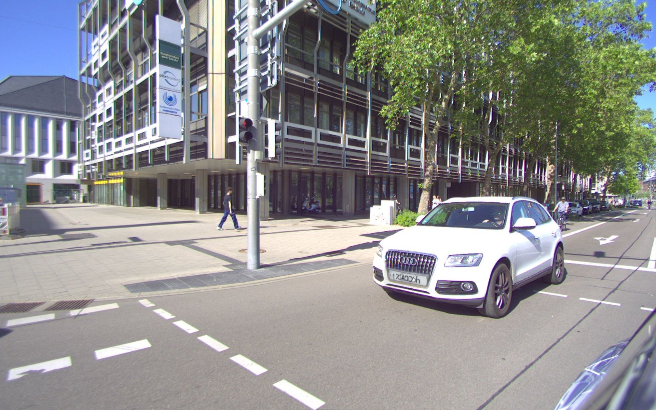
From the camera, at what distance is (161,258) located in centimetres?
829

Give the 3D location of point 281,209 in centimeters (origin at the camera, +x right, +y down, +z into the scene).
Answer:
(-292, 53, 2342)

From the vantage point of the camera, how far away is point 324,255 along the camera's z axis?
30.3 feet

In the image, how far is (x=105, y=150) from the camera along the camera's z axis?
86.1 ft

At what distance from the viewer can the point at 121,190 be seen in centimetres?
3666

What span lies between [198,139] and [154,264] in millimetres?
9727

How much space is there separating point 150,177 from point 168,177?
2.40 m

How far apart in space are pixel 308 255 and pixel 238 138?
11.8 ft

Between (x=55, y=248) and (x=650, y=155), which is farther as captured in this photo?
(x=650, y=155)

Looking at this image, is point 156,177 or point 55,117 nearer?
point 156,177

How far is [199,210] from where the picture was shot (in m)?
23.8

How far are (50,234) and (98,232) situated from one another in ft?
4.79

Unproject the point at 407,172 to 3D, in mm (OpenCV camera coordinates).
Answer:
(6591, -2150, 26517)

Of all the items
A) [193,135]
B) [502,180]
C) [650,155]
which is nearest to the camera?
[193,135]

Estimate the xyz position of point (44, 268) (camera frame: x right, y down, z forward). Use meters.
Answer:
(-5.90, 1.36, 7.18)

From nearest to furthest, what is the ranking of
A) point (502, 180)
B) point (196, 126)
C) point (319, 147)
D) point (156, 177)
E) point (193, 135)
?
point (193, 135) < point (196, 126) < point (319, 147) < point (156, 177) < point (502, 180)

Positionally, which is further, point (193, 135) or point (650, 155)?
point (650, 155)

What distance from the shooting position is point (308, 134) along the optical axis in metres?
20.4

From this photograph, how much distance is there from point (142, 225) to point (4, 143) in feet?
169

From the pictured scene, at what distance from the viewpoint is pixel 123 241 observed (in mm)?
10759

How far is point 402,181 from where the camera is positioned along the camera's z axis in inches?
1156

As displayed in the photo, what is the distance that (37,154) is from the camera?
51092 mm

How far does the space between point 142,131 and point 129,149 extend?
2305 mm
